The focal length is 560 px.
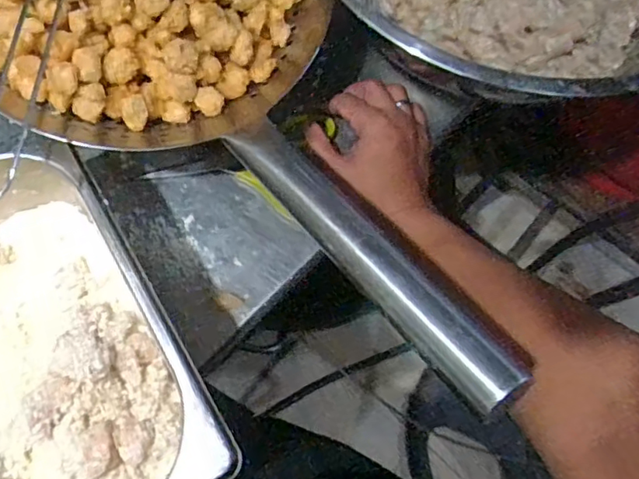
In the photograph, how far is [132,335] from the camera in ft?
1.219

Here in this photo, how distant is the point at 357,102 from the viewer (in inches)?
18.17

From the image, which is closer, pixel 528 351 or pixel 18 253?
pixel 528 351

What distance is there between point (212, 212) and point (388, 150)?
0.503ft

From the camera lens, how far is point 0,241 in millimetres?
420

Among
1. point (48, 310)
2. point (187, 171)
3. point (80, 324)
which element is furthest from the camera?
point (187, 171)

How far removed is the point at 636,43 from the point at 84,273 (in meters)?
0.483

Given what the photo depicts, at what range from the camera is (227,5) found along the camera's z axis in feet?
1.401

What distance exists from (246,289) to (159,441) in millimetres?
130

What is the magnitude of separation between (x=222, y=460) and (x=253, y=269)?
165 millimetres

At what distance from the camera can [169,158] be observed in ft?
1.557

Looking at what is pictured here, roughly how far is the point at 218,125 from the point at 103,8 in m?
0.118

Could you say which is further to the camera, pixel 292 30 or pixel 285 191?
pixel 292 30

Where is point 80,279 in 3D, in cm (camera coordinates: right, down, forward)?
(-16.8, 2.8, 38.5)

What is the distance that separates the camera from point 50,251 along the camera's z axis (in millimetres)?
425

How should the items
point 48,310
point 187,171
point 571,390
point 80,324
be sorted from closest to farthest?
1. point 571,390
2. point 80,324
3. point 48,310
4. point 187,171

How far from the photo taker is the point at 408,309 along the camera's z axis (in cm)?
29.1

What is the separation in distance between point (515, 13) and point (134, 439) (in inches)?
16.95

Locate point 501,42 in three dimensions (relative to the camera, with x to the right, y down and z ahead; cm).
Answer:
(14.9, -16.5, 47.1)

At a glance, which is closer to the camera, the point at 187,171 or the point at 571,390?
the point at 571,390

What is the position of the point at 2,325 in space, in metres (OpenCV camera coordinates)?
(-0.240, 0.065, 0.414)

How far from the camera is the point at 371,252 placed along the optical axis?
1.008 feet

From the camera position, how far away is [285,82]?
16.16 inches
